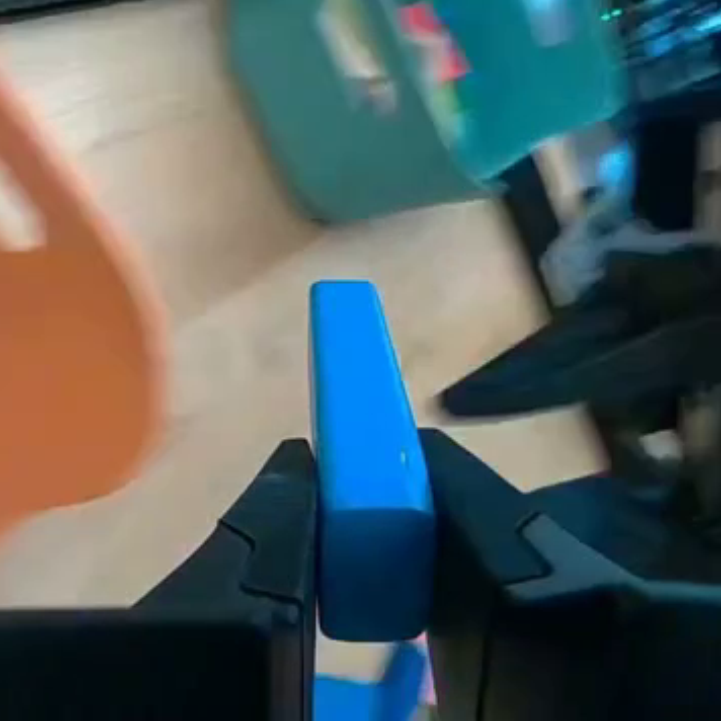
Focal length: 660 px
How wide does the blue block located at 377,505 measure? 14 millimeters
